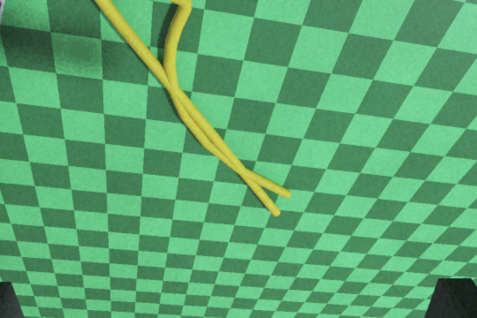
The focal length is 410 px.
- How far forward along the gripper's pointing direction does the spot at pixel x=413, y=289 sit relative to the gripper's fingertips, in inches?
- 7.1 in
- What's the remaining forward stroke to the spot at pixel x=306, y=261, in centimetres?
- 16.6 cm
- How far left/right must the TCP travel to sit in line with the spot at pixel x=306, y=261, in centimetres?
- 6.5 cm right
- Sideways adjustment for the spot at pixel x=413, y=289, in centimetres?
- 16.6 cm right
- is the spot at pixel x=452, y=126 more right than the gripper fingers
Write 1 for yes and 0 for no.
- 1
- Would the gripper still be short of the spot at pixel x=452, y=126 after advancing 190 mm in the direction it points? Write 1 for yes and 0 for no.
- 0
